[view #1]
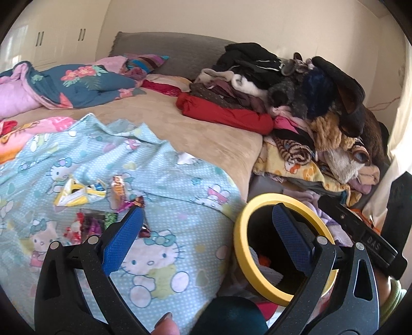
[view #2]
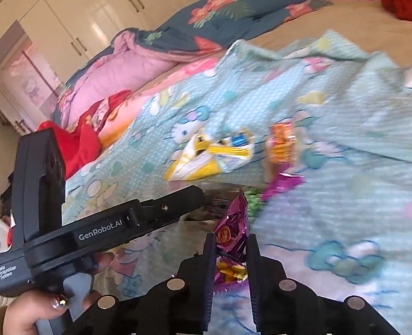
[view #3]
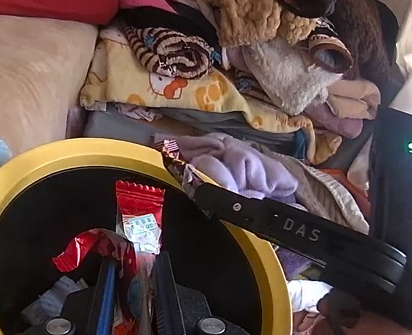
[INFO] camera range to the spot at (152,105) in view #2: 17.9 inches
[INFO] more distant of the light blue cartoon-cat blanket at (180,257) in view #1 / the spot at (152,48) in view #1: The spot at (152,48) in view #1
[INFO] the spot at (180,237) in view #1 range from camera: 9.3 inches
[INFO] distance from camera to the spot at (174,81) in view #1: 47.5 inches
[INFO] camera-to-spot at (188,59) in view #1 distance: 50.3 inches
